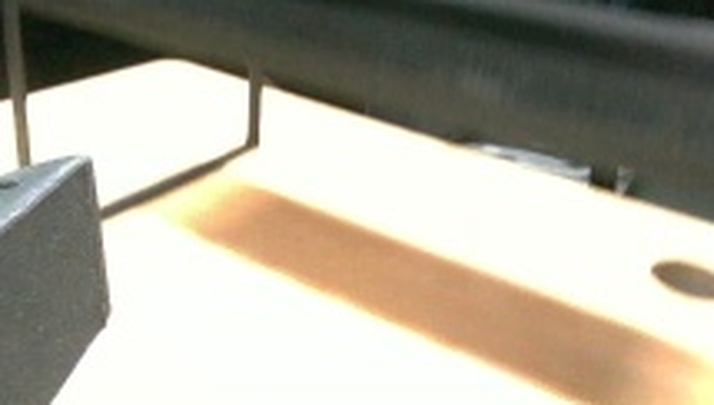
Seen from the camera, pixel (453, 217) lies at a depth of 50.7 cm.
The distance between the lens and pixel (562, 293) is 43.1 cm.
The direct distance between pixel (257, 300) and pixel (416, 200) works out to 16.2 cm.
